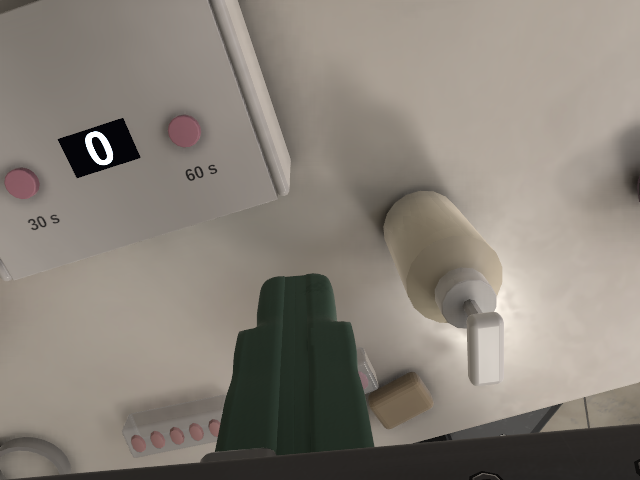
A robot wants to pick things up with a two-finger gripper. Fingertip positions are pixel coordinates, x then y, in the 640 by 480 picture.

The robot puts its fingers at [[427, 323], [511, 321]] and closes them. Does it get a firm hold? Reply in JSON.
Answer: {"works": true}

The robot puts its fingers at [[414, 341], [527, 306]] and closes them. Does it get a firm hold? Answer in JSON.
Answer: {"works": true}

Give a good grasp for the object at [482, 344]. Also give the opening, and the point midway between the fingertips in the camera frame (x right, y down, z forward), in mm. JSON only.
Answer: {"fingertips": [[434, 328], [506, 318]], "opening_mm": 41, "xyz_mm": [84, 47, 306]}

